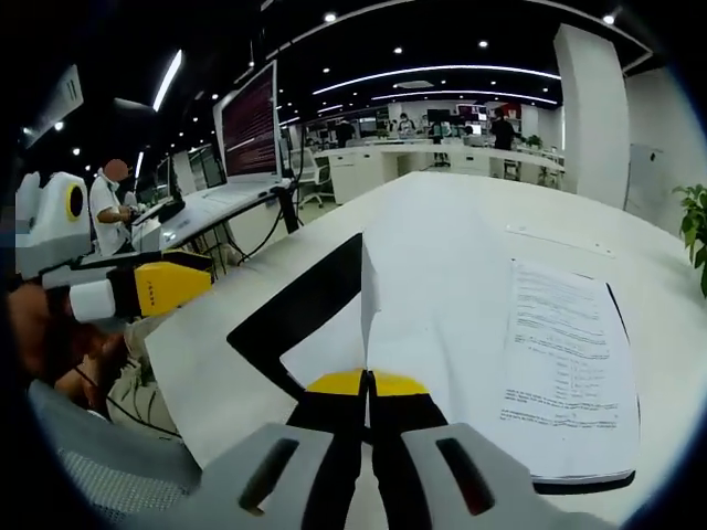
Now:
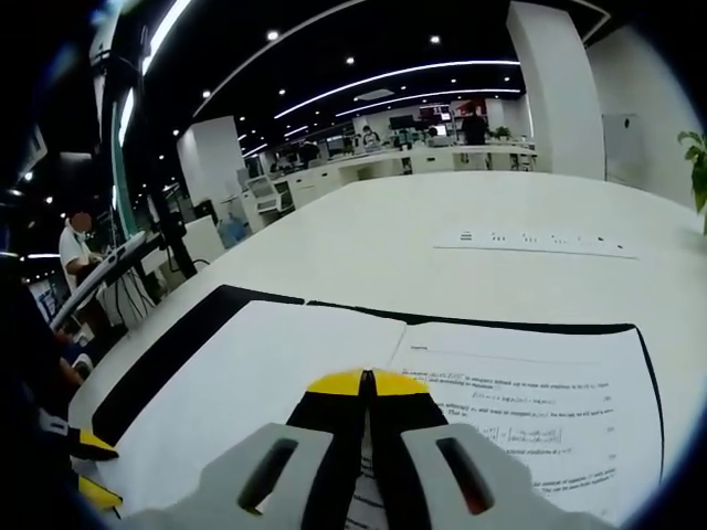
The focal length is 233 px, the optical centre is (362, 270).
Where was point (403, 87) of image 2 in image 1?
[443, 82]
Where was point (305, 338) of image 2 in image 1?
[466, 262]
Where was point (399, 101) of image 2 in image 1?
[437, 93]
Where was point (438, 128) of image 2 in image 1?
[473, 127]
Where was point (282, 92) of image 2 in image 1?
[326, 70]
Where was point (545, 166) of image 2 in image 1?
[571, 183]
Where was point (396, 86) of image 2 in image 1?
[436, 80]
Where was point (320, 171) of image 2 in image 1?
[363, 152]
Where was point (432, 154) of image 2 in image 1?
[471, 153]
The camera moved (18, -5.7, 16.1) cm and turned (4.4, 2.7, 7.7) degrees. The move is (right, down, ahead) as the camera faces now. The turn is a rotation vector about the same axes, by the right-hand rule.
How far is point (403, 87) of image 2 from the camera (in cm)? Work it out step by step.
In image 1: (443, 82)
Lens distortion: too large to triangulate
Depth by eye ≈ 472.3 cm
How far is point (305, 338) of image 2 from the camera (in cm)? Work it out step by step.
In image 1: (466, 262)
Lens distortion: too large to triangulate
Depth by eye ≈ 16.8 cm
